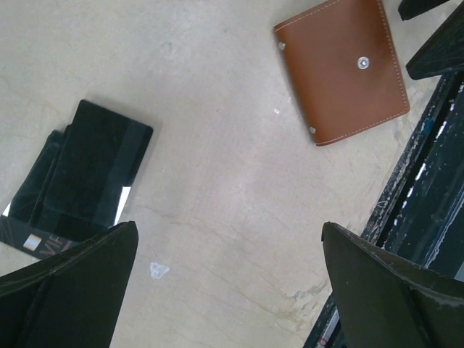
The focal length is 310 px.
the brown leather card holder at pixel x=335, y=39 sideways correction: Right by 7.7 cm
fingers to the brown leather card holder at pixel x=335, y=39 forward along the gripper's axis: 15.3 cm
